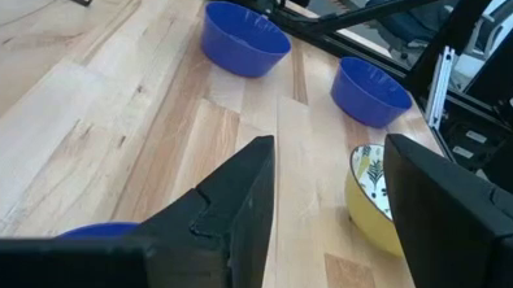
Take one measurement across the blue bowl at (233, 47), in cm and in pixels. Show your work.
Actual size ≈ 10.1 cm
Edge pixels: (204, 22), (279, 60)
Apparent size = sqrt((279 - 204)^2 + (60 - 22)^2) = 84 px
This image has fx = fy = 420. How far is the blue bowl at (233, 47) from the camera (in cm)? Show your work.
Distance from the camera = focal length * actual size / apparent size = 420 * 10.1 / 84 = 50.5 cm
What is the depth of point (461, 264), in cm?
6.9
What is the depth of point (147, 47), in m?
0.47
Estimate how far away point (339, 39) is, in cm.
77.1
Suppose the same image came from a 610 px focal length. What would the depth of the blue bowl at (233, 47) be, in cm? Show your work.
Distance from the camera = focal length * actual size / apparent size = 610 * 10.1 / 84 = 73.3 cm
